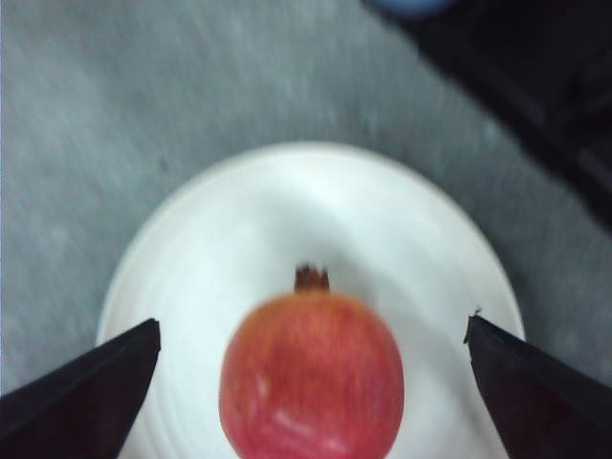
[request] Is it point [448, 311] or point [76, 426] that's closer to the camera?
[reply] point [76, 426]
[request] Q: distance between point [255, 27] and point [315, 215] in centimetres? Just the number.
[reply] 12.5
[request] How far does point [76, 426] sit from point [92, 97] in centimetres? Just the number.
[reply] 24.3
[request] For this image, determine the depth of point [291, 367]. Measure in centimetres. Just the number.
[reply] 14.7
[request] What's the depth to point [386, 115] in centimetres? Just the number.
[reply] 24.5
[request] What's the depth of point [92, 97] in this frame in centimetres? Just the number.
[reply] 27.0
[request] how far is point [291, 367] from point [386, 115] in real life
Measure in centimetres. Just the number.
[reply] 15.7
[request] Guess how far point [315, 215] is from the lens. Measure in centimetres. Just the number.
[reply] 23.6
